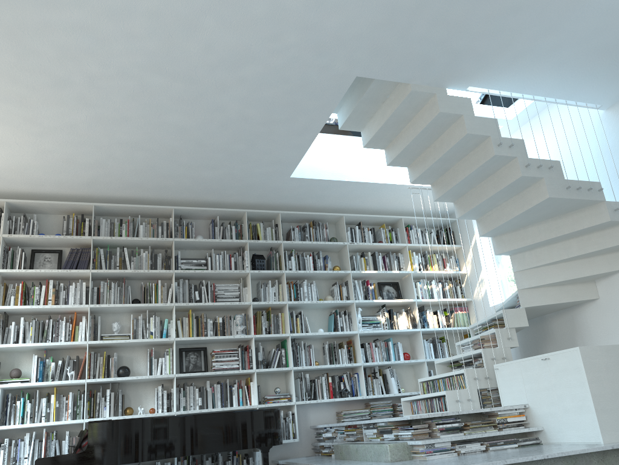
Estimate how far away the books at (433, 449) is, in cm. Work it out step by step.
Endpoints: (410, 451), (454, 448)
Actual size ≈ 32.5 cm
Size in the image = sqrt((454 - 410)^2 + (451 - 448)^2) = 44 px
Focal length ≈ 540 px
Distance from the camera = focal length * actual size / size in the image = 540 * 32.5 / 44 = 398.9 cm
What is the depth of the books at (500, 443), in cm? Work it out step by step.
Endpoints: (485, 445), (519, 442)
Actual size ≈ 26.3 cm
Size in the image = sqrt((519 - 485)^2 + (445 - 442)^2) = 34 px
Distance from the camera = focal length * actual size / size in the image = 540 * 26.3 / 34 = 417.7 cm
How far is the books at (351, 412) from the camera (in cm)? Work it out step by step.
Endpoints: (336, 412), (370, 412)
Actual size ≈ 38.5 cm
Size in the image = 370 - 336 = 34 px
Distance from the camera = focal length * actual size / size in the image = 540 * 38.5 / 34 = 611.5 cm
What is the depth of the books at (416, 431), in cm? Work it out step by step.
Endpoints: (399, 430), (429, 430)
Actual size ≈ 24.0 cm
Size in the image = 429 - 399 = 30 px
Distance from the camera = focal length * actual size / size in the image = 540 * 24.0 / 30 = 432.0 cm
